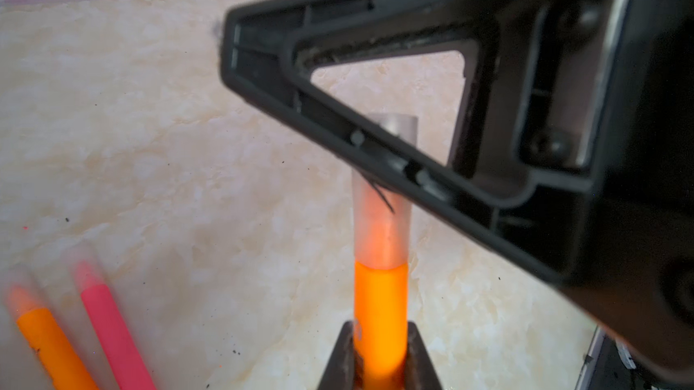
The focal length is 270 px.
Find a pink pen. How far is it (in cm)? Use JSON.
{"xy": [130, 370], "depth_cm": 19.2}
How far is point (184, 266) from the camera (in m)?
0.241
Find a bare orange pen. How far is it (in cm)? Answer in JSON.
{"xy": [372, 323], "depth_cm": 6.9}
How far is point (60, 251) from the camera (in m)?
0.221
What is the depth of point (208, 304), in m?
0.233
